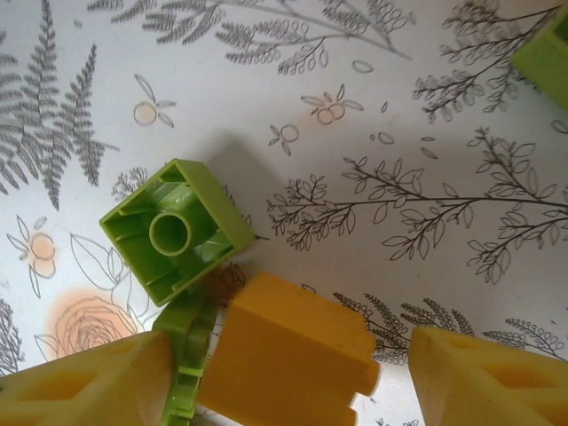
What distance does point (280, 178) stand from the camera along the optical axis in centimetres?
11.6

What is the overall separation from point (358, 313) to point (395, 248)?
0.025 metres

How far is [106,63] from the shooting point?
0.122 metres

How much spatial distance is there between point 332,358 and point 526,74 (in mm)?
95

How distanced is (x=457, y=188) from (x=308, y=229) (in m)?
0.049

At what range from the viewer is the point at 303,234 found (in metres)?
0.117

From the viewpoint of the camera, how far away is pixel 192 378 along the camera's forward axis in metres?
0.104

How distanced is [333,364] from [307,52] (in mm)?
93

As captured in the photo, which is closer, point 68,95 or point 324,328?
point 324,328

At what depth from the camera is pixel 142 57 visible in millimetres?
120

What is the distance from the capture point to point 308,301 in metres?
0.109

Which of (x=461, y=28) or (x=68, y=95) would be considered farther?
(x=68, y=95)

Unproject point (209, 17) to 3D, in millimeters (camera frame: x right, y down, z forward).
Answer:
(-26, -65, 115)

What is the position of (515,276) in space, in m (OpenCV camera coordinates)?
(0.071, 0.020, 0.107)

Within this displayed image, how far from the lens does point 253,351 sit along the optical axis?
0.088m

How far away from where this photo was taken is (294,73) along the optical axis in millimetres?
112

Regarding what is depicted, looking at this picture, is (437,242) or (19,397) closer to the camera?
(19,397)
